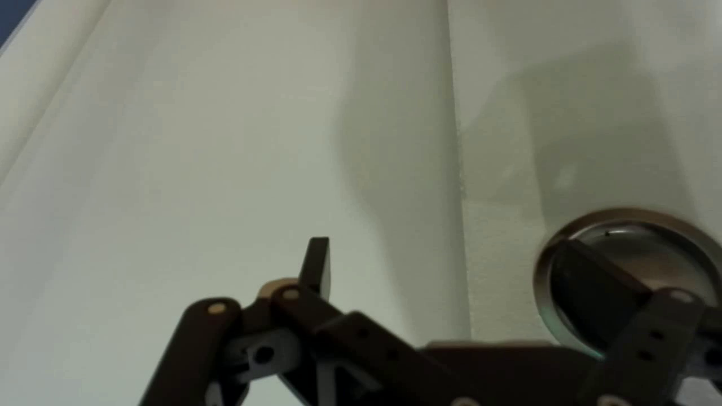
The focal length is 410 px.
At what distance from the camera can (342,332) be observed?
0.091 metres

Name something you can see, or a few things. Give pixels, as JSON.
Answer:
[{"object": "white door", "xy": [507, 270]}]

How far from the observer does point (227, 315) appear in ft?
0.345

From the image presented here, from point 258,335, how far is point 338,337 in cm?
3.2

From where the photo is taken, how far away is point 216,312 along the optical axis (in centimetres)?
10.6

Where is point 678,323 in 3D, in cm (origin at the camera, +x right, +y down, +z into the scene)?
(7.7, 2.9, 10.2)

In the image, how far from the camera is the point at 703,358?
4.42 inches

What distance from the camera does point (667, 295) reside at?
11.3 cm

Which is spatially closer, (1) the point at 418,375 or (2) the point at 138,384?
(1) the point at 418,375

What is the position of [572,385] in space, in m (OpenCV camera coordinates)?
(0.042, 0.036, 0.083)

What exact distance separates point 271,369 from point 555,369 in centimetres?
7.5

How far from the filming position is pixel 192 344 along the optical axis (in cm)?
9.4

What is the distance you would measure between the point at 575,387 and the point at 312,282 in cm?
7.3

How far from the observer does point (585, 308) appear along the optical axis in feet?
0.449

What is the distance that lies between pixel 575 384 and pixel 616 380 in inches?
0.41

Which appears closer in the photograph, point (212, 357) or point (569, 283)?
point (212, 357)

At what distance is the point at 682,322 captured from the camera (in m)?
0.106

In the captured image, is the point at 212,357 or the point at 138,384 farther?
the point at 138,384
